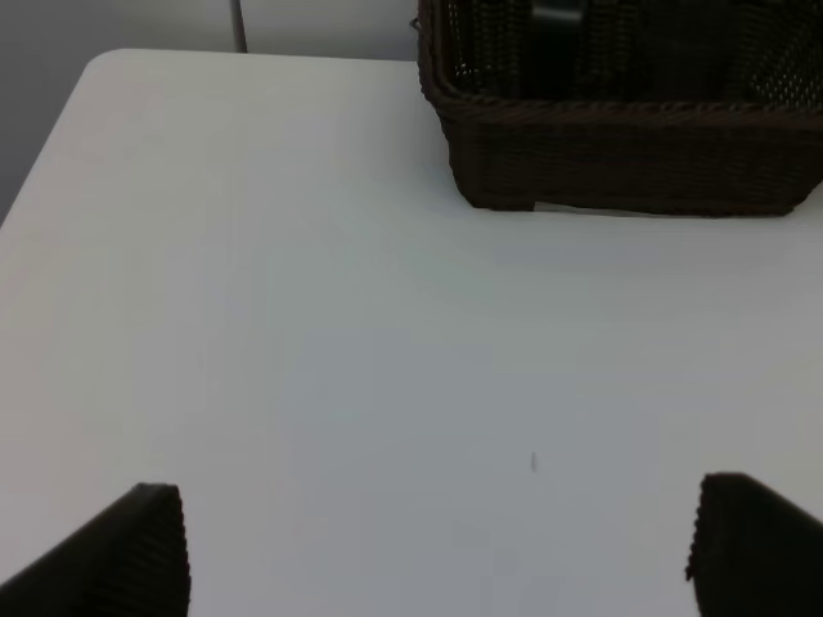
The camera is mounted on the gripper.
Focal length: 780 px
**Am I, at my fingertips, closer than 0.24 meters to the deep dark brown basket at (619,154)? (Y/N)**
N

